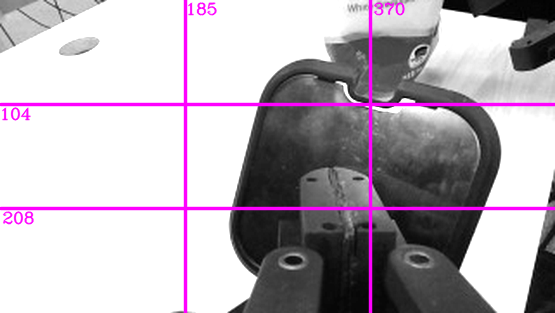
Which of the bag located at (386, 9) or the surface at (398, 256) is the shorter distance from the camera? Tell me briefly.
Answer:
The surface at (398, 256), by the look of it.
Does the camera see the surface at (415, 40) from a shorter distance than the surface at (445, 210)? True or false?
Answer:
false
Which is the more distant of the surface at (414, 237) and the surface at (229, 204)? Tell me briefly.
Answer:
The surface at (229, 204) is farther.
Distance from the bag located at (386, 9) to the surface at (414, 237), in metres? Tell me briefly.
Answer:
It comes to 0.217 m.
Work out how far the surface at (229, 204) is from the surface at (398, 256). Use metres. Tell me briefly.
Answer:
Around 0.205 m, point to point.
